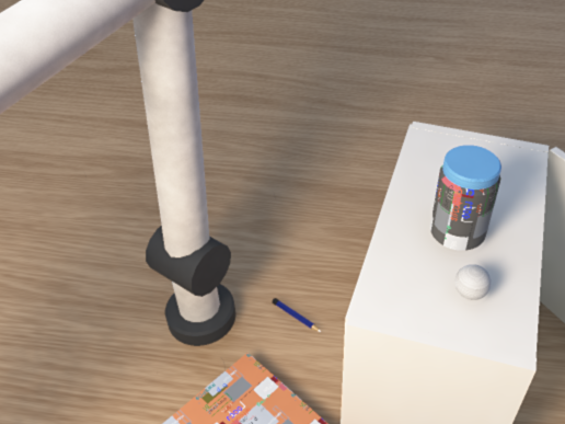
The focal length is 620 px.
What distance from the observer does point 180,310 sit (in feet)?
3.260

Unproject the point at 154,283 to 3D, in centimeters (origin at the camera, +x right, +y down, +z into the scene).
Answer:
(-21.8, 12.2, 109.6)

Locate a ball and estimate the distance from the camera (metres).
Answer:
(473, 282), 0.663 metres

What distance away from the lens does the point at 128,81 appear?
61.11 inches

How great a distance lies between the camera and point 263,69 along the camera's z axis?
1.573m

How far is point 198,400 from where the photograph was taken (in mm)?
899

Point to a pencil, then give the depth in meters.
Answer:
(295,314), 1.021 meters

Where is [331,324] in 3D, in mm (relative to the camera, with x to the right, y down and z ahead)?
(80, 184, 1015)

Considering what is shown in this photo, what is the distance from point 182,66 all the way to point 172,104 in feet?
0.158

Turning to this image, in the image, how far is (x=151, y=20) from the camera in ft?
2.177

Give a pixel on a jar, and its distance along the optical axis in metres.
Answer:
[465,197], 0.676 metres

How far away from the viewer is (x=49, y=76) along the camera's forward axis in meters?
0.567

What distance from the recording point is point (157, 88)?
0.716 meters

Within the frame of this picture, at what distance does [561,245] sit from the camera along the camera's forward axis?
36.47 inches
